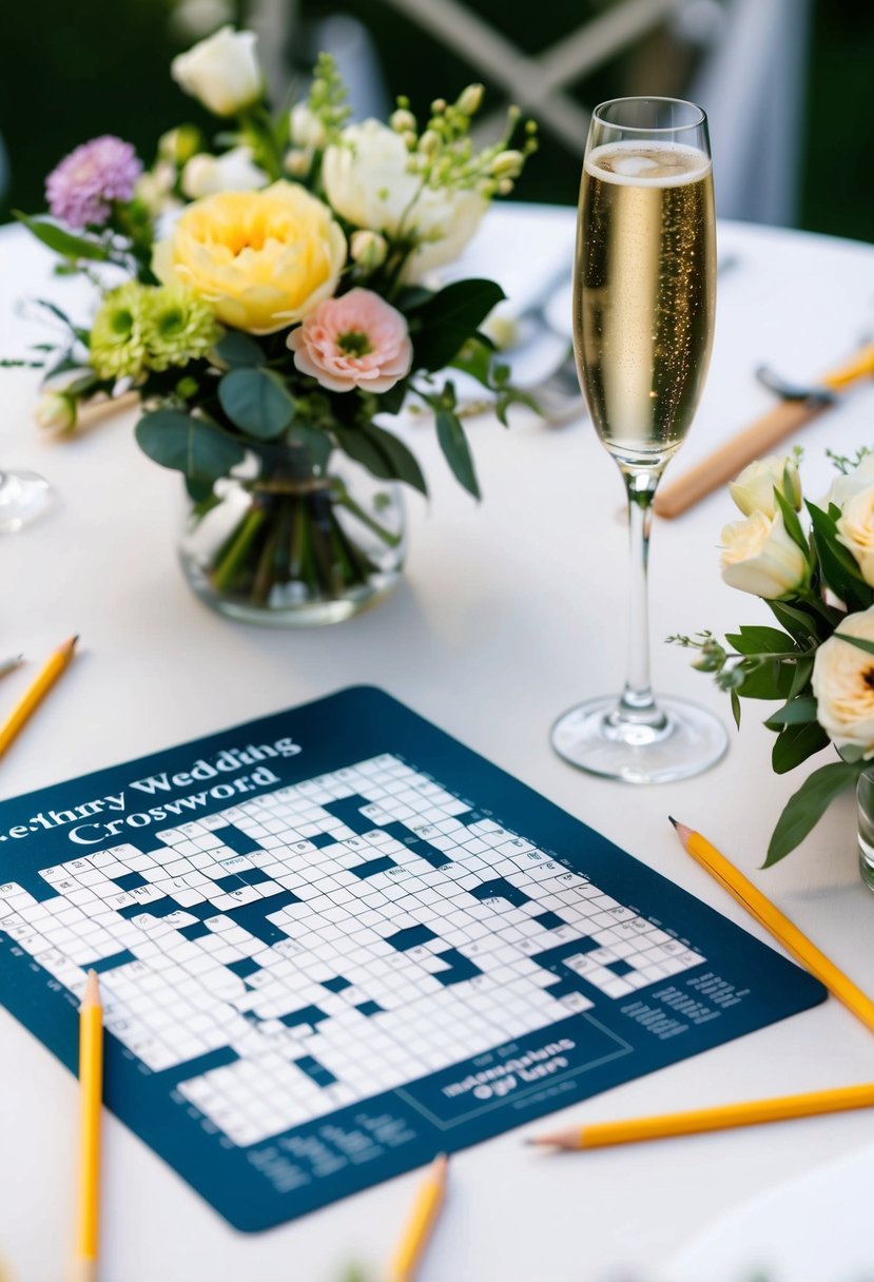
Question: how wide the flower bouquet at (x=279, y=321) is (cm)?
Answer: Roughly 22.0 cm.

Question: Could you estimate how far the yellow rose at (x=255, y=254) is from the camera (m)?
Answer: Close to 0.937 m.

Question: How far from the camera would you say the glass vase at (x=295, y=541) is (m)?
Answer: I'd estimate 1.010 m.

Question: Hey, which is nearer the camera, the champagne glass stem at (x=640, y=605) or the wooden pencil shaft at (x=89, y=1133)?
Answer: It looks like the wooden pencil shaft is nearer.

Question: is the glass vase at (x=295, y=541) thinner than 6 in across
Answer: Yes

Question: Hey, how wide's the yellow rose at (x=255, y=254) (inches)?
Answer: About 2.7 in across.

